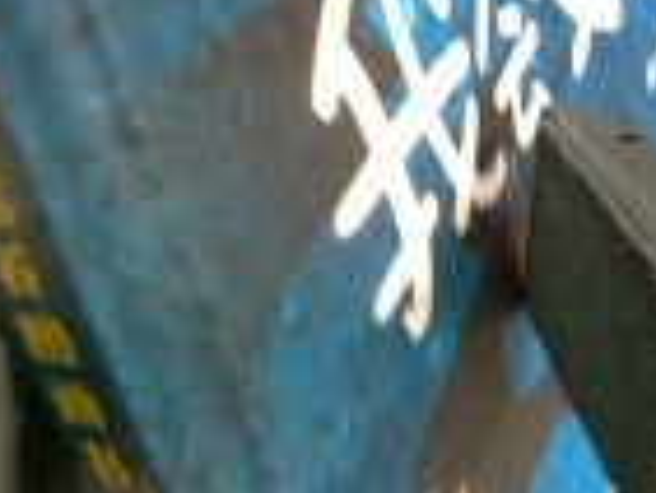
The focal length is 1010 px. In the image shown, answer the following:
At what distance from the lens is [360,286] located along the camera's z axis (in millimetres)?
79

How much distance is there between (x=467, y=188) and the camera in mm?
93

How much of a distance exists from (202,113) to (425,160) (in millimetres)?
28

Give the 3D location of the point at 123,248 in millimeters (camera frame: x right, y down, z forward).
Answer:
(-12, 0, 59)

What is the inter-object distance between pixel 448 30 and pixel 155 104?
0.04 metres

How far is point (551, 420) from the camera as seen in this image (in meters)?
0.12

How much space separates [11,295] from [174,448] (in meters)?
0.01

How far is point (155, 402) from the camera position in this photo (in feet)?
0.20

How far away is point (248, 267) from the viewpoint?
0.07 meters

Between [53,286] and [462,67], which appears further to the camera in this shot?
[462,67]

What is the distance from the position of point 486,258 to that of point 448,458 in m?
0.02

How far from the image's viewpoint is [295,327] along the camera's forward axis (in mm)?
72

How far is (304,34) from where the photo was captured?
0.234 ft

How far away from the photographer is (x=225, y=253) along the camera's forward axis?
66 millimetres

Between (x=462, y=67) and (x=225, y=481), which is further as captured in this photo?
(x=462, y=67)

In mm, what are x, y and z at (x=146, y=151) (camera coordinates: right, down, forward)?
(-11, -6, 59)

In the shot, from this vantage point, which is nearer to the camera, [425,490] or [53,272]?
[53,272]

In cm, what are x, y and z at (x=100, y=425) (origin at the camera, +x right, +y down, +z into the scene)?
(-1.4, 1.1, 6.4)

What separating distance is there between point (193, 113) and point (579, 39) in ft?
0.26

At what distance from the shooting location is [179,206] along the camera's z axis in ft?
0.20
